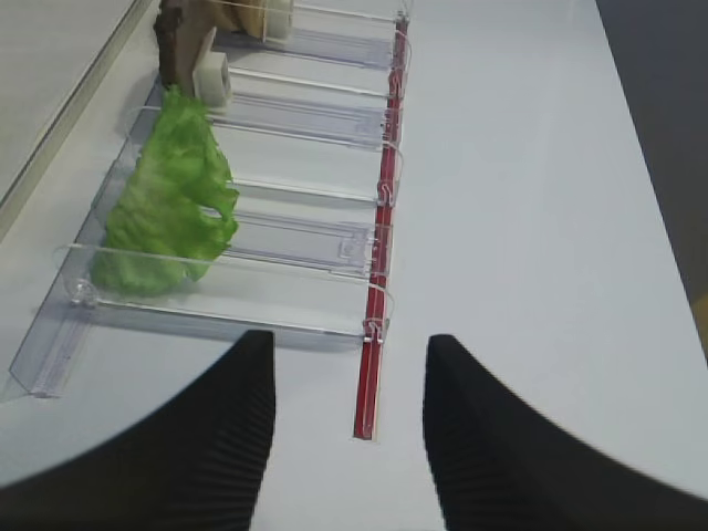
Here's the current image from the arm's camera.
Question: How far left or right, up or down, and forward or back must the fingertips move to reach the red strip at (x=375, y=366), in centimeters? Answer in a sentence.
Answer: Head 1.2 cm to the right, 10.6 cm down and 15.4 cm forward.

